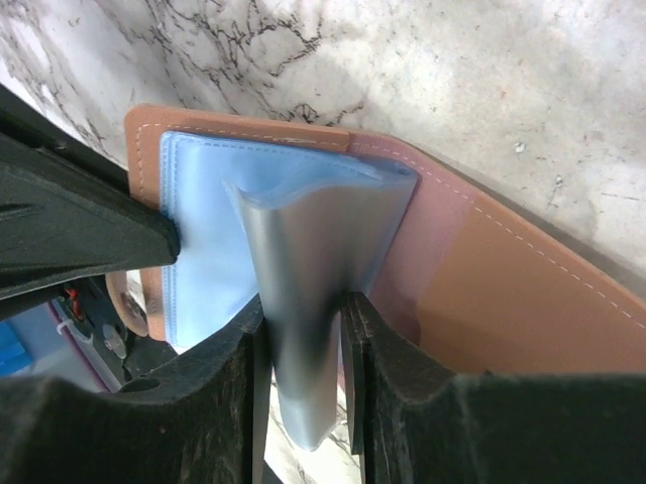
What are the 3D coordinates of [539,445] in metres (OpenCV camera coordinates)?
(0.015, 0.014, 0.030)

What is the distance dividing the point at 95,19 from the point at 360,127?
15.1cm

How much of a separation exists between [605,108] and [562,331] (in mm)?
55

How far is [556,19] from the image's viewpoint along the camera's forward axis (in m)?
0.091

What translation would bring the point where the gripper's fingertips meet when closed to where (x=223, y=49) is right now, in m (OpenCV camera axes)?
(-0.031, -0.088, 0.007)

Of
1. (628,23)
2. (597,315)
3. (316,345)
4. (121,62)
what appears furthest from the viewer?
(121,62)

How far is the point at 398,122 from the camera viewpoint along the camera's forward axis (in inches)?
4.87

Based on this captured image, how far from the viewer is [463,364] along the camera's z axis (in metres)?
0.137

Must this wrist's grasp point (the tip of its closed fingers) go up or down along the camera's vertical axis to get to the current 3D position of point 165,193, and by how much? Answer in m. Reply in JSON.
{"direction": "up", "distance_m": 0.033}

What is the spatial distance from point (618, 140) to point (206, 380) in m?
0.096

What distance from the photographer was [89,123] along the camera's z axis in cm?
24.4

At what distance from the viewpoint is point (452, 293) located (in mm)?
129

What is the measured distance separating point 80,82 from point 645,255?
259 mm

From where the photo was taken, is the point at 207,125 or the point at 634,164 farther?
the point at 207,125

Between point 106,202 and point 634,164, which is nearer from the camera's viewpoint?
point 634,164

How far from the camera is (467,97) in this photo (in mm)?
109

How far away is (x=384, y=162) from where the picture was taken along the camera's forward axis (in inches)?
4.92

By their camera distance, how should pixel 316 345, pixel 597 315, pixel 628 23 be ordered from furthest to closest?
pixel 316 345 → pixel 597 315 → pixel 628 23

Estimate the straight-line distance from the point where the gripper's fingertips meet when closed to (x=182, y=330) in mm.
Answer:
47

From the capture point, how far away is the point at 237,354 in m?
0.090

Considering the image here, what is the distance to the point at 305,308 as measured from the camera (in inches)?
4.59

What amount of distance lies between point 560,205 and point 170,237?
0.104 m

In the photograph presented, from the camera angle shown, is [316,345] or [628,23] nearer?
[628,23]

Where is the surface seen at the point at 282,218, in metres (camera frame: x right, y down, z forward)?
(-0.009, -0.005, 0.100)

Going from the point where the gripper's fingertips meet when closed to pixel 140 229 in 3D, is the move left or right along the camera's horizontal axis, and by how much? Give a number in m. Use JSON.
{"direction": "left", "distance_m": 0.046}

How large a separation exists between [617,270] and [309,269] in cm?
7.4

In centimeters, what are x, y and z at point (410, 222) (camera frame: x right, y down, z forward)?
(2.6, -0.6, 13.0)
